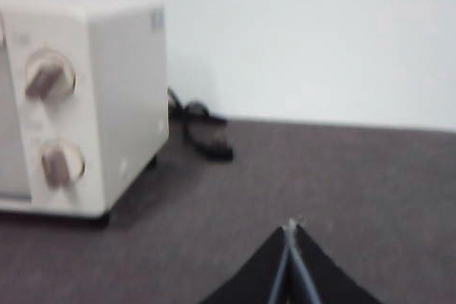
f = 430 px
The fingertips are 16 cm off the table.
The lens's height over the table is 24 cm.
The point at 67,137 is 10 cm above the table.
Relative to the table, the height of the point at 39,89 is 15 cm.
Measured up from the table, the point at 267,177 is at 0 cm.
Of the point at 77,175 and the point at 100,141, the point at 100,141 is higher.
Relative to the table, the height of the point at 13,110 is 12 cm.
